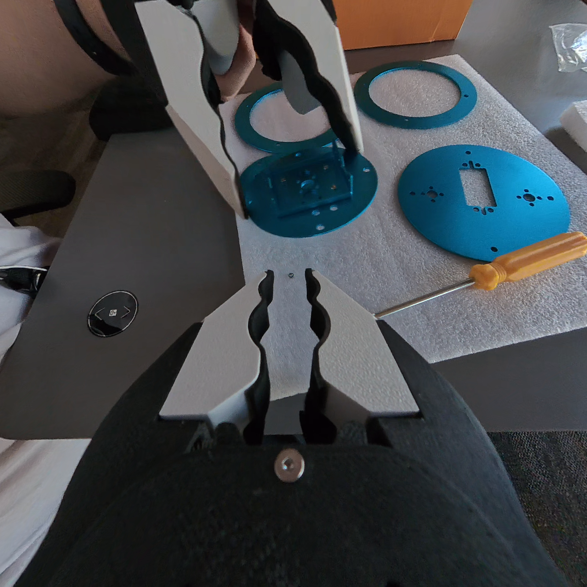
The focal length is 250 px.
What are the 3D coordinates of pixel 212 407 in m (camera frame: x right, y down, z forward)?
(-0.021, 0.030, 0.065)

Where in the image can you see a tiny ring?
(291, 275)

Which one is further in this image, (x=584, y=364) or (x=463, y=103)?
(x=463, y=103)

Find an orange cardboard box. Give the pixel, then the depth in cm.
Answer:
(400,22), 28.5 cm

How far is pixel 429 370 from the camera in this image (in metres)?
0.075

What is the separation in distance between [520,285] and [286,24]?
205mm

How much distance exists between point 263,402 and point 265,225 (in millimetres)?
97

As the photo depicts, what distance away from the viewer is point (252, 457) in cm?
5.1

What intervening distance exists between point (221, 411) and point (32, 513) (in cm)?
24.3

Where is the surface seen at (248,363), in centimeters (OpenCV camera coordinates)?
(-1.4, 2.2, 7.7)

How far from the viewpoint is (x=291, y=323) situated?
0.525 feet

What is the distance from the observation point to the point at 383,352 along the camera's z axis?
0.267ft

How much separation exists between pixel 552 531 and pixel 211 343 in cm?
104.9

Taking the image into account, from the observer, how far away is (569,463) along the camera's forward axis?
67.8 cm

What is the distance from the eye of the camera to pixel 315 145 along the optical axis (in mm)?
226

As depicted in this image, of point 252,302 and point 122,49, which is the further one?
point 122,49

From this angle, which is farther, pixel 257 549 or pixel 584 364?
pixel 584 364

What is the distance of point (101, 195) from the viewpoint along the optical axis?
22.5 cm

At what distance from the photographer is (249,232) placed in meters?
0.193
